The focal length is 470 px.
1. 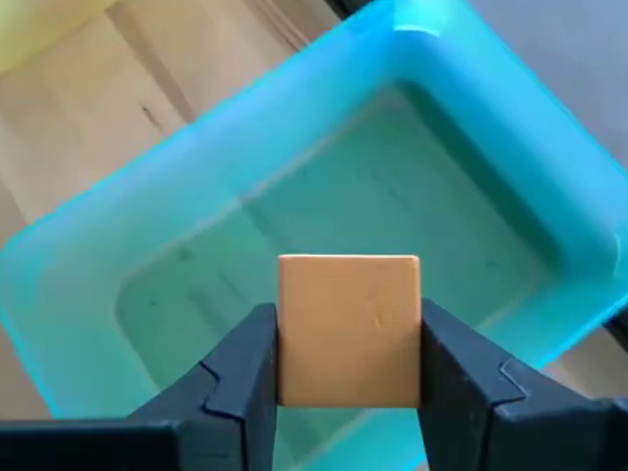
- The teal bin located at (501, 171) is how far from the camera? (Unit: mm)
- approx. 206 millimetres
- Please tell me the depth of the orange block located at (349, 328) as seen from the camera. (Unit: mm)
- approx. 94 millimetres
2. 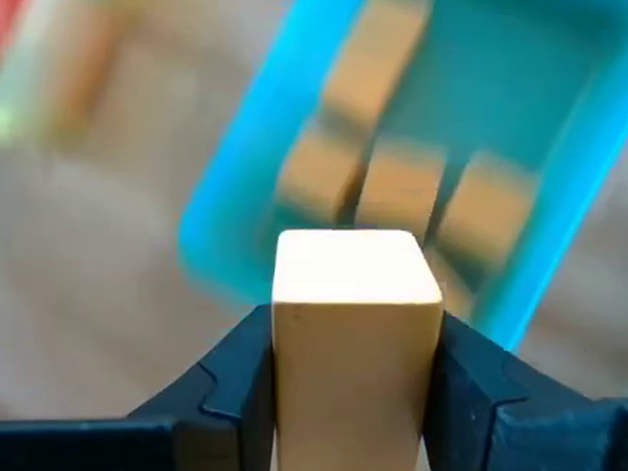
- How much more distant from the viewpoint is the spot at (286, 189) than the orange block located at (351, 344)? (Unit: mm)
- approx. 132 millimetres
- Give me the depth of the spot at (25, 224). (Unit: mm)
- approx. 267 millimetres
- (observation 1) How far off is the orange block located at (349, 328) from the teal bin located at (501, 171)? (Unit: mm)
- approx. 143 millimetres
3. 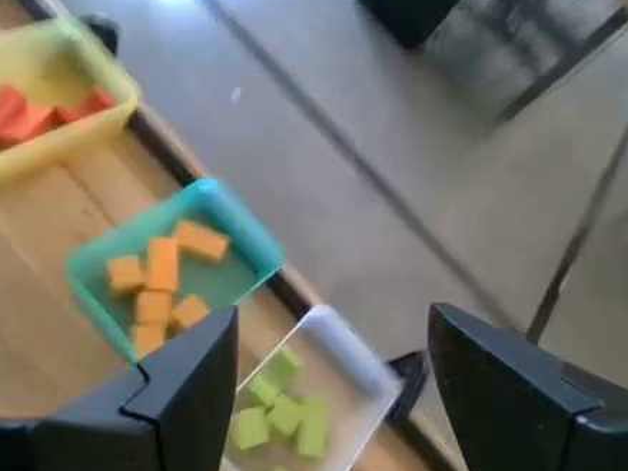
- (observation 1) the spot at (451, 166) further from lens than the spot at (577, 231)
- yes
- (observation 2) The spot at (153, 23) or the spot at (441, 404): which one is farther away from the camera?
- the spot at (153, 23)
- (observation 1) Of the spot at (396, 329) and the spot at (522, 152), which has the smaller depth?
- the spot at (396, 329)
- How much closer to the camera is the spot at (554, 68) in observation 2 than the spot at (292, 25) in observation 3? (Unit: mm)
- 2179 millimetres
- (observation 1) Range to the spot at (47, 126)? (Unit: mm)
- approx. 228 millimetres
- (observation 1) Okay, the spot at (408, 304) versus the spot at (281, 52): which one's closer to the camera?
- the spot at (408, 304)
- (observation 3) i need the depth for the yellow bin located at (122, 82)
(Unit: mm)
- approx. 511 millimetres
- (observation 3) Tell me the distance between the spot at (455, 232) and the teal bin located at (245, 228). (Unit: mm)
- approx. 1849 millimetres
